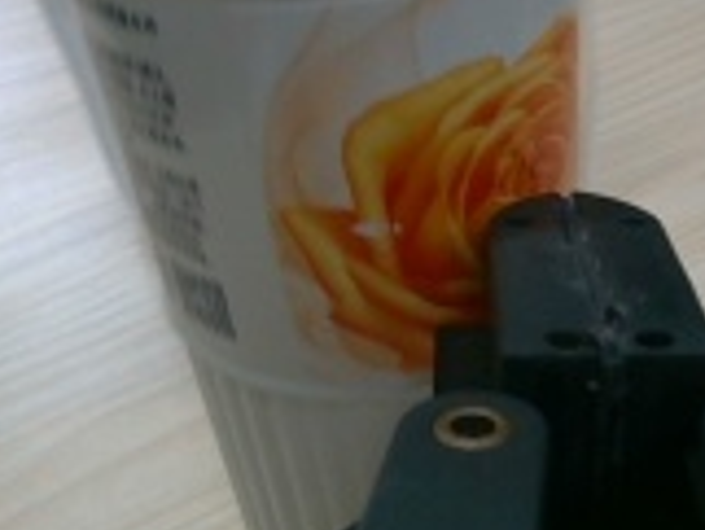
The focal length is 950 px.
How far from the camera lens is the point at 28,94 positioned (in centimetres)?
41.7

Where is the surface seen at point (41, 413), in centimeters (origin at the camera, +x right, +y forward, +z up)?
(-8.2, 27.2, -3.9)

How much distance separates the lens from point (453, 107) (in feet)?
0.386

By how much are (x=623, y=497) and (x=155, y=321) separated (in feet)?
0.748

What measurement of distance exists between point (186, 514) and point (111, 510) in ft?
0.061

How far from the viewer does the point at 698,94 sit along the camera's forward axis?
357mm

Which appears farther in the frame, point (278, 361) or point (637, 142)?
point (637, 142)

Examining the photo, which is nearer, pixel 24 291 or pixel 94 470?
pixel 94 470

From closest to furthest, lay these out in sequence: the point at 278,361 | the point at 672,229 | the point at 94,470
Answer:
the point at 278,361 → the point at 94,470 → the point at 672,229

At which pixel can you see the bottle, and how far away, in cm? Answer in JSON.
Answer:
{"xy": [317, 54], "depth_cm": 11.0}

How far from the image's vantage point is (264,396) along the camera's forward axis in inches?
5.13

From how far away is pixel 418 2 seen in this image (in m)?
0.107

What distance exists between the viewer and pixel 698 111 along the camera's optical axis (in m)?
0.348

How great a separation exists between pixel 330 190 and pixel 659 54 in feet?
1.000

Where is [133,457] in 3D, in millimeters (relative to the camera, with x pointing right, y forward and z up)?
(-54, 256, -49)

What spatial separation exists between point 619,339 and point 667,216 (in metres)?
0.238

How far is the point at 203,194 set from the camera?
0.115 m

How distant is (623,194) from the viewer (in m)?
0.314
